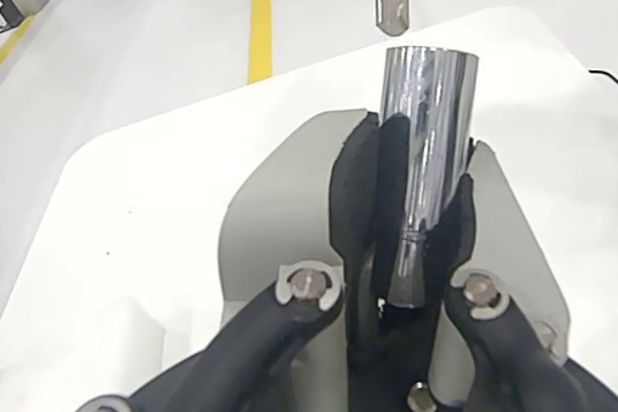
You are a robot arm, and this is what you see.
If someone accidentally deleted half the image and the chrome cylinder at (424, 84) vanished, which half went, left or right?
Answer:
right
Which side, left or right, should the arm veer to avoid clipping the chrome cylinder at (424, 84)?
Answer:
left
